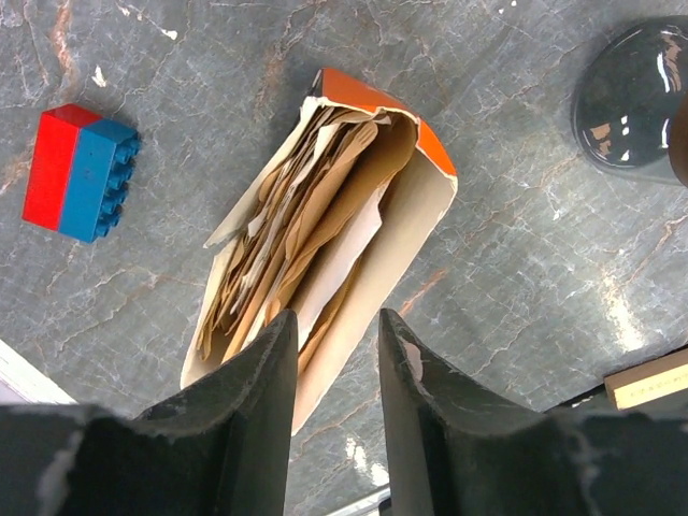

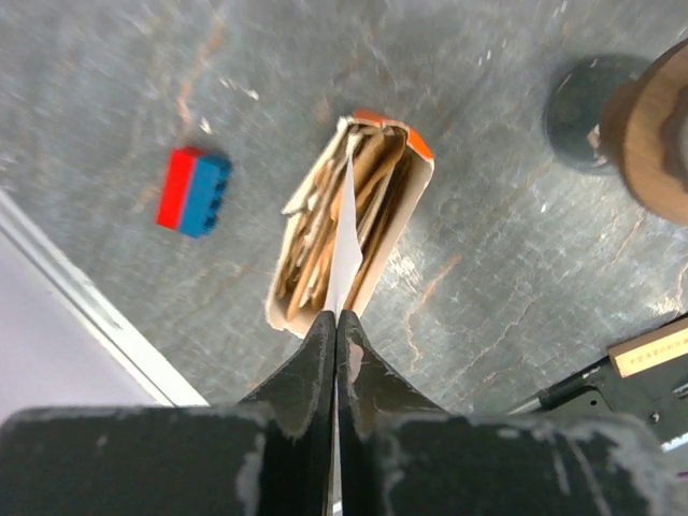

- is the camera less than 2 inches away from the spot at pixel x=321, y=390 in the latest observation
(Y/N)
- N.
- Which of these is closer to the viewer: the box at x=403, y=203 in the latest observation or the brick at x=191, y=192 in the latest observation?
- The box.
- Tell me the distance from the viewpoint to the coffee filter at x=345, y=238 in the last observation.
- Approx. 6.9 inches.
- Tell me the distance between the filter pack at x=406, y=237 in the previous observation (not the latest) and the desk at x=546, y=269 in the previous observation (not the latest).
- Approx. 7.7 inches.
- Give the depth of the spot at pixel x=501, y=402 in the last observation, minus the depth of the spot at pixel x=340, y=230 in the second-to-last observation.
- 11.4 inches.
